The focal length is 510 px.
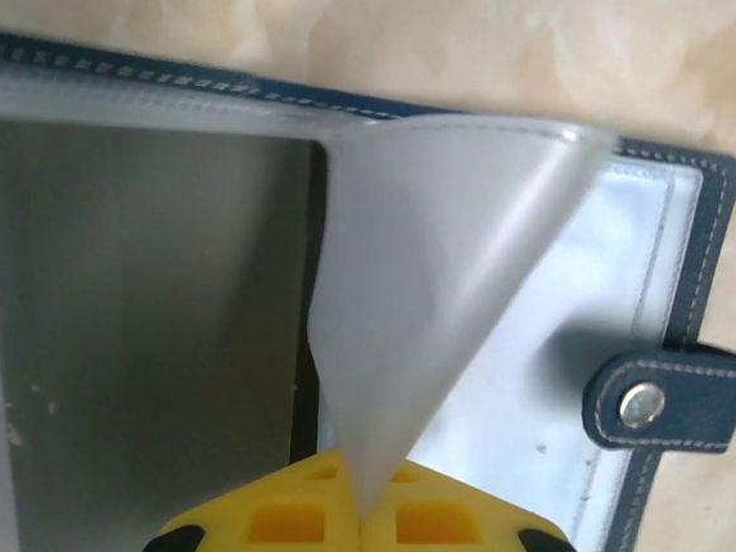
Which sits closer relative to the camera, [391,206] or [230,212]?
[391,206]

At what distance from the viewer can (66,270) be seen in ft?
0.312

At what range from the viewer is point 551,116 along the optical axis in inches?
4.27

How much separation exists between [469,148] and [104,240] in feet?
0.235

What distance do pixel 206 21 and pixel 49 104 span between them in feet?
0.107

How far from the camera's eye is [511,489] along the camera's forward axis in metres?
0.118

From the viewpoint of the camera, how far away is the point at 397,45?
0.102m

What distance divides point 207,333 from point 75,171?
3.9 centimetres

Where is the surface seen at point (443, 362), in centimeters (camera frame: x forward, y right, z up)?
(6.5, 1.0, -1.1)

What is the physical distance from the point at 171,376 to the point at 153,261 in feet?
0.080

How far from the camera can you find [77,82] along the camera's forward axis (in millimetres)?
91

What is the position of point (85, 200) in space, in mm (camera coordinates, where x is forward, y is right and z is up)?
(94, -53, 14)

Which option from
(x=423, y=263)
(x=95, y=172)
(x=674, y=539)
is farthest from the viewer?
(x=674, y=539)

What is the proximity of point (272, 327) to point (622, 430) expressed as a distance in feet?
0.241

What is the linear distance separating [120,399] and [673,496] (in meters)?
0.138

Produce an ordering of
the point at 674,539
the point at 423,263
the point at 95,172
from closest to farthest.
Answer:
the point at 423,263
the point at 95,172
the point at 674,539

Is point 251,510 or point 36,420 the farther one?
point 36,420

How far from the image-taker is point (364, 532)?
0.061 meters

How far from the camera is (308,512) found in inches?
2.73

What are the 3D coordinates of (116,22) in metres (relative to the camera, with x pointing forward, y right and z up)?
(0.094, -0.047, 0.047)

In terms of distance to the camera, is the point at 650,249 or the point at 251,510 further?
the point at 650,249

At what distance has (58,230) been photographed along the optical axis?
0.094 meters

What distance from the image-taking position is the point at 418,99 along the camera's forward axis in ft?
0.341
